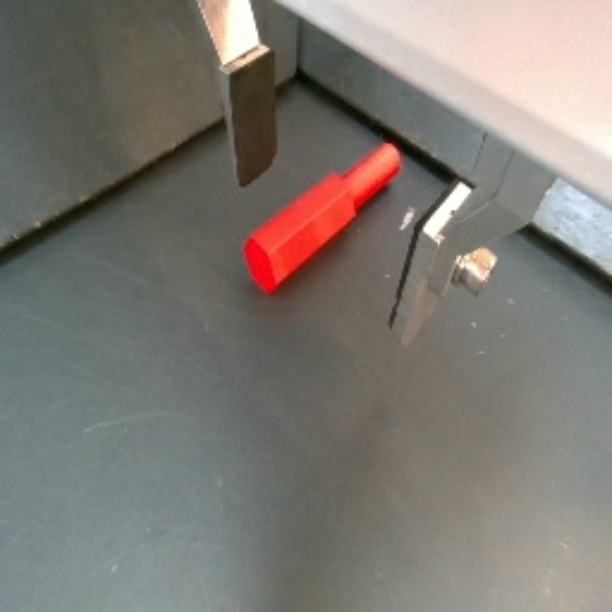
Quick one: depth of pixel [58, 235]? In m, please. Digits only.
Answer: 0.184
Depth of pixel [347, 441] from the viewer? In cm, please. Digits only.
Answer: 14.2
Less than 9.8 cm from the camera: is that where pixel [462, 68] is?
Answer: Yes.
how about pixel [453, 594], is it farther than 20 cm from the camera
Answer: No.
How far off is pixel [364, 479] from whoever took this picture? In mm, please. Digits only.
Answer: 135
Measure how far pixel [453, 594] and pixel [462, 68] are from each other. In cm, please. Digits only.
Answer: 11.5
